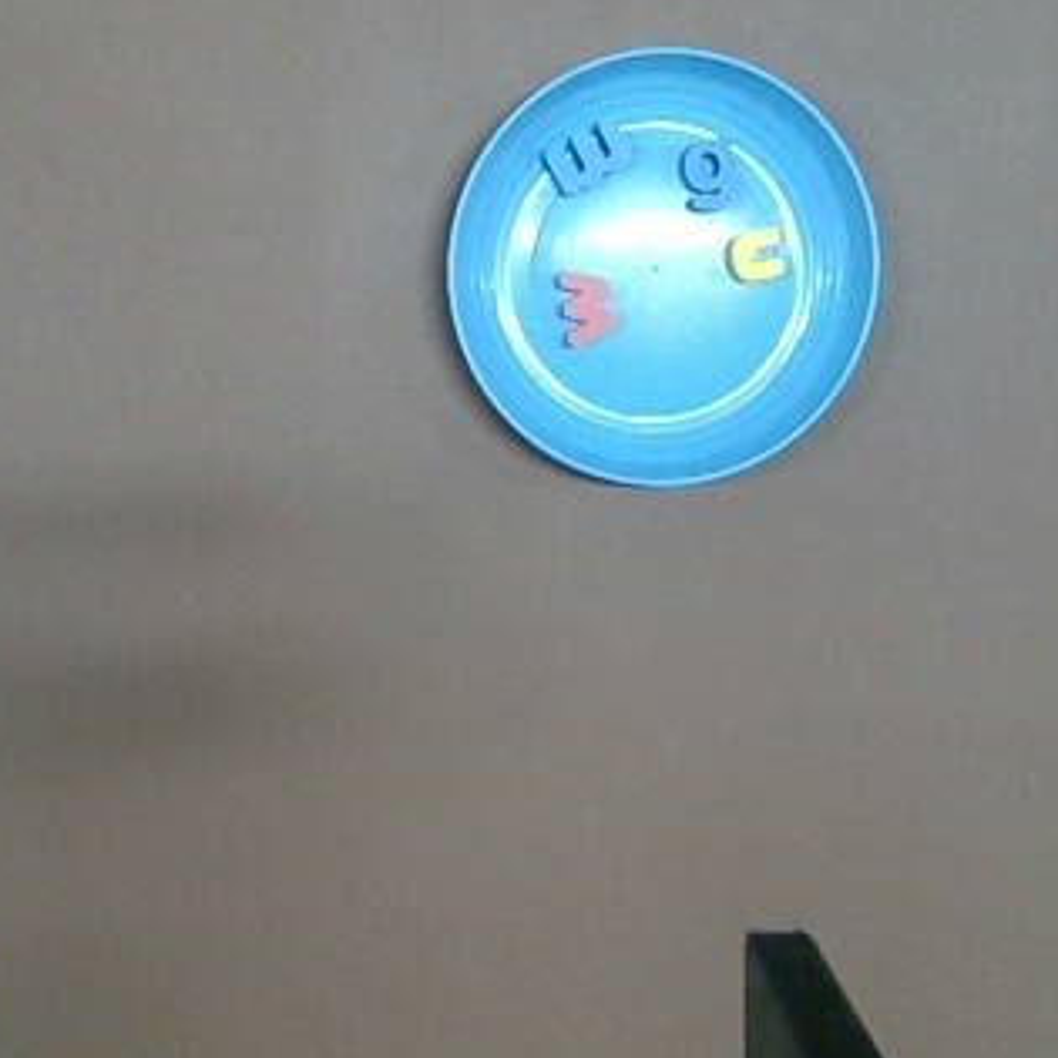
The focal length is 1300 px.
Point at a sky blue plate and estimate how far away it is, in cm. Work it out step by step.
Location: (663, 233)
Endpoints: (663, 48), (663, 485)
Size in the image = 485 − 48 = 437 px
Physical size ≈ 19.8 cm
Distance = focal length × physical size / size in the image = 1300 × 19.8 / 437 = 58.9 cm
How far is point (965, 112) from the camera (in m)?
0.610
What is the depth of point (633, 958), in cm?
64.9
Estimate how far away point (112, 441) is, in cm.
61.5
